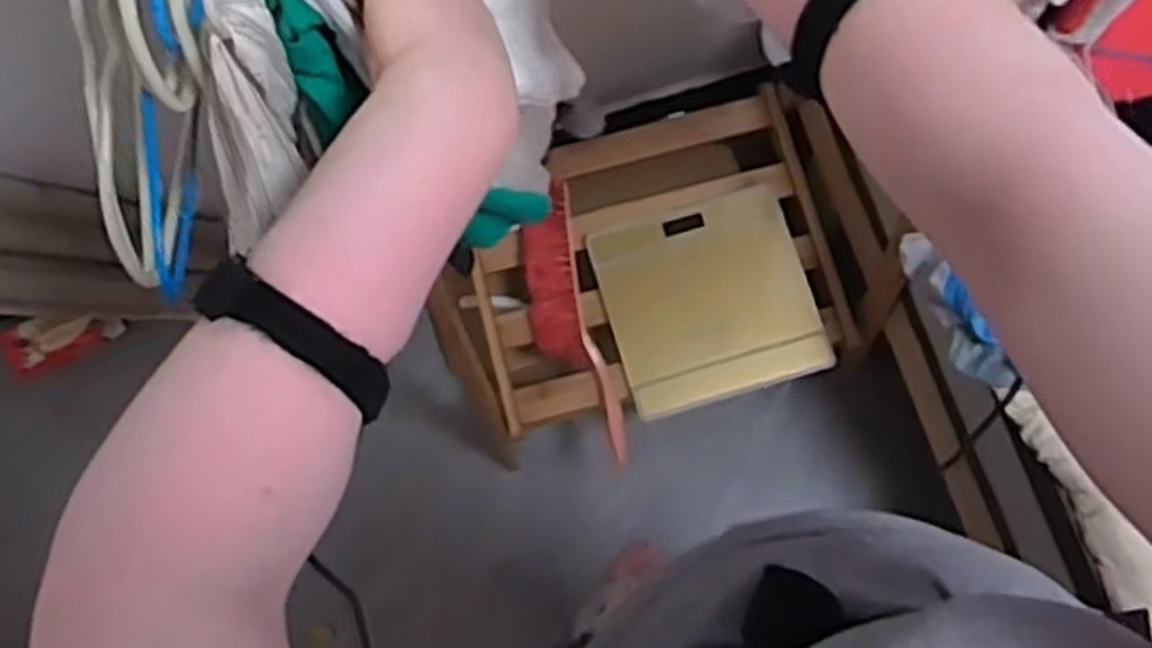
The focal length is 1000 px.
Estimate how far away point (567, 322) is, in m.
1.406
